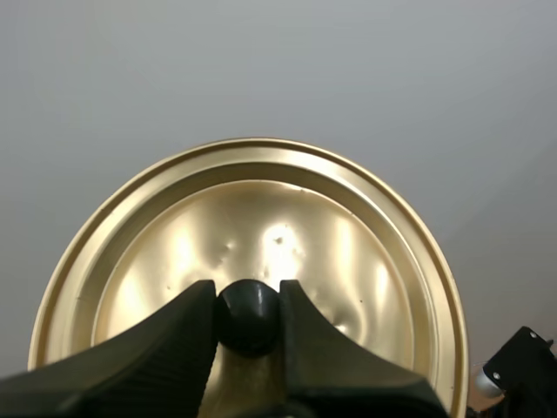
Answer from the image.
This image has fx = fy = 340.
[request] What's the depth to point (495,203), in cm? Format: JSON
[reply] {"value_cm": 50.9}
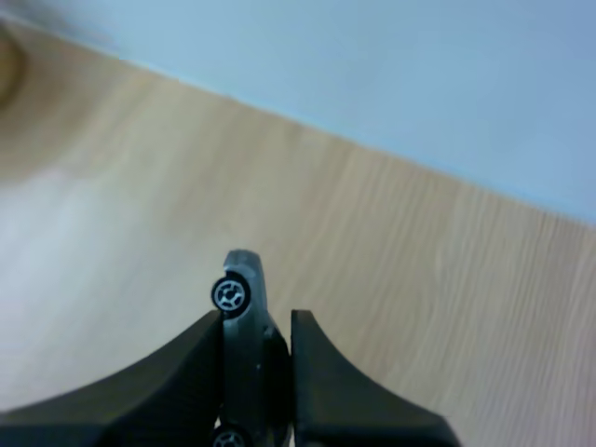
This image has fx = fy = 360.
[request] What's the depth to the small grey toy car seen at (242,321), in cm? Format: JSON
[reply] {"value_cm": 9.9}
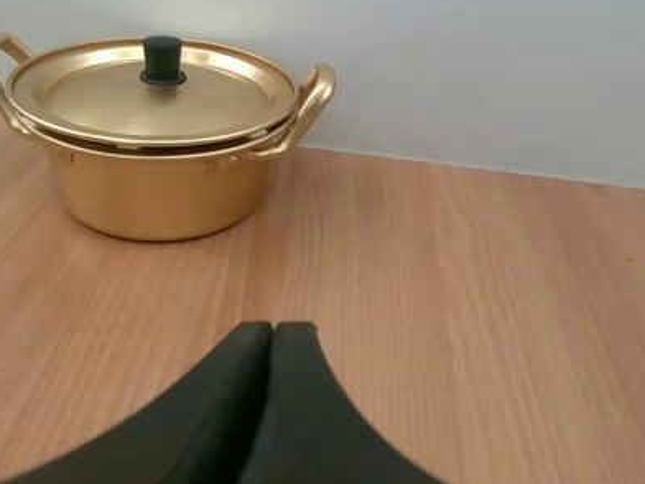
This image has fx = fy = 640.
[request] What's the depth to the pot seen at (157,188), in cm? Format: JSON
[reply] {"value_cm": 34.7}
